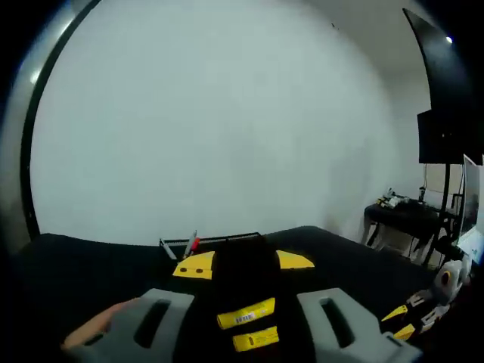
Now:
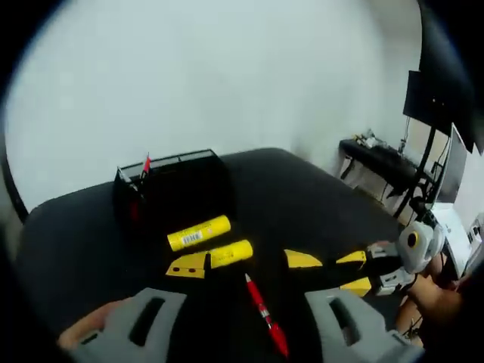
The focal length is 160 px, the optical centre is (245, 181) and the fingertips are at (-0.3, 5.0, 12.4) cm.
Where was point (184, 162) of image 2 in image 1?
[231, 241]
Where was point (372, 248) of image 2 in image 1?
[411, 300]
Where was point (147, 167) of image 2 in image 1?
[196, 244]
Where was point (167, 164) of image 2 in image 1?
[215, 242]
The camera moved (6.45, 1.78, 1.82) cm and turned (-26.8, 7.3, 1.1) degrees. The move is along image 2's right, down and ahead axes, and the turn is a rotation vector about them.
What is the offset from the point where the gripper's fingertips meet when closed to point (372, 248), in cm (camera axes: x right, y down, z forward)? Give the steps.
Same point in image 1: (411, 300)
Lens distortion: too large to triangulate
Estimated depth ≈ 19.3 cm
Right of the camera ≈ 21.9 cm
Down from the camera ≈ 11.6 cm
Offset = (right, down, depth) − fingertips = (21.9, 11.6, 19.3) − (-0.3, 5.0, 12.4) = (22.2, 6.6, 6.9) cm
Would the fingertips close on that exact spot? no
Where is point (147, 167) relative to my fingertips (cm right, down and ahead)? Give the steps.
Same point in image 1: (196, 244)
Lens distortion: too large to triangulate
Estimated depth ≈ 26.7 cm
Right of the camera ≈ -18.9 cm
Down from the camera ≈ -2.6 cm
Offset = (right, down, depth) − fingertips = (-18.9, -2.6, 26.7) − (-0.3, 5.0, 12.4) = (-18.6, -7.6, 14.3) cm
Would the fingertips close on that exact spot? no
